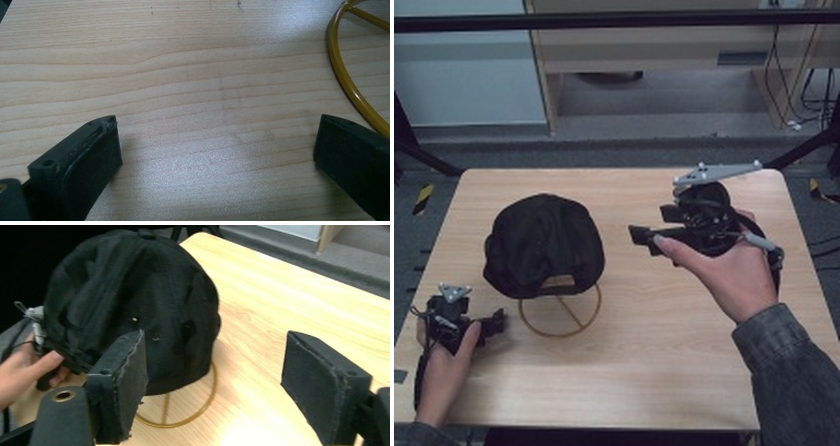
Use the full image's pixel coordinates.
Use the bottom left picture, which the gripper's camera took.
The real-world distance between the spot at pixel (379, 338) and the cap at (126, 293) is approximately 407 mm.
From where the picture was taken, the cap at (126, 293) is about 199 mm away.
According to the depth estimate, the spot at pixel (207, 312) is 235 mm from the camera.
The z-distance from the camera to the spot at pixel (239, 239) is 1737 mm.
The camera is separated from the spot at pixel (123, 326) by 206 mm.
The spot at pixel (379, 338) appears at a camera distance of 391 mm.
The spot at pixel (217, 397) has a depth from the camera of 372 mm.
